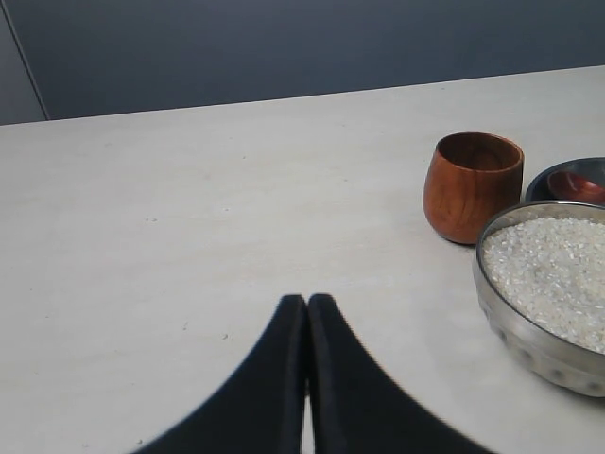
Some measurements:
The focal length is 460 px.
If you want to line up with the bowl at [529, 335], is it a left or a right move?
The bowl at [529, 335]? right.
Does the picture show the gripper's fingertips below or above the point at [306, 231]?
The gripper's fingertips appear below the point at [306, 231] in the picture.
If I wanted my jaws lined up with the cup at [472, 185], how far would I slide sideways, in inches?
That's 5.0 in right.
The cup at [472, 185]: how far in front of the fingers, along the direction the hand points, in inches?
Looks like 9.3 in.
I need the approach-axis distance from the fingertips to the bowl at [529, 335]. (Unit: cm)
I'd say 10.9 cm.
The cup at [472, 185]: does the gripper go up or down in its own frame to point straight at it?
It's down.
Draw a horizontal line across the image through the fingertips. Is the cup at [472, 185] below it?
No.
